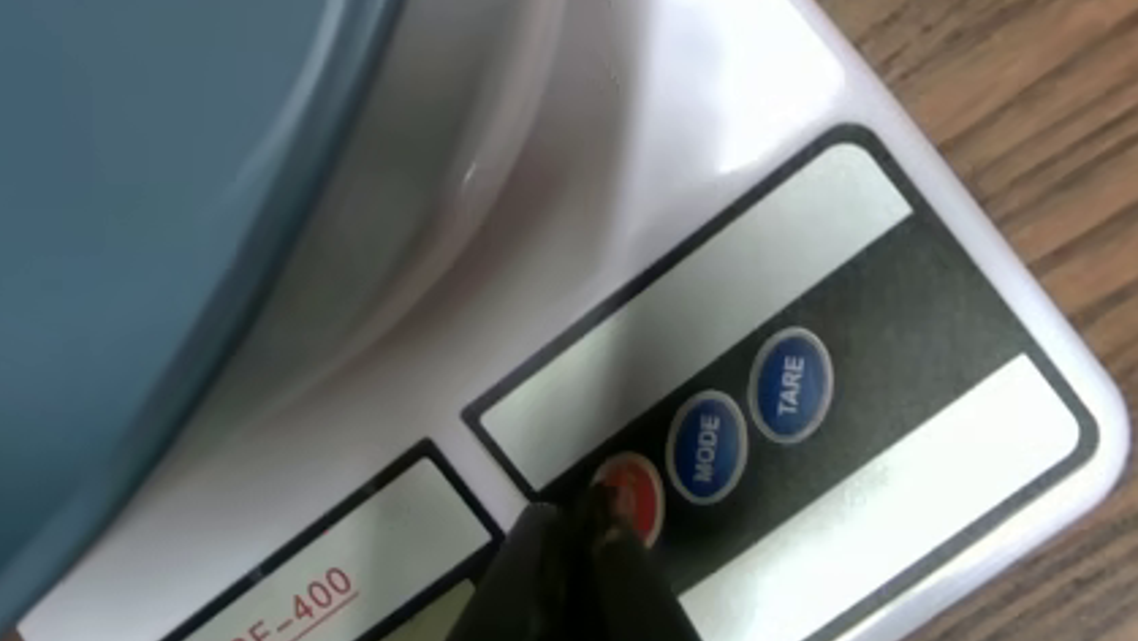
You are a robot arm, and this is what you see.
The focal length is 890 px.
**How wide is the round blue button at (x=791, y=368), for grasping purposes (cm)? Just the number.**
1.1

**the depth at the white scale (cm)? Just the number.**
12.0

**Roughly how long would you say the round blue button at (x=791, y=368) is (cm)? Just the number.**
1.5

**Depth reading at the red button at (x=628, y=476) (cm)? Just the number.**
12.3

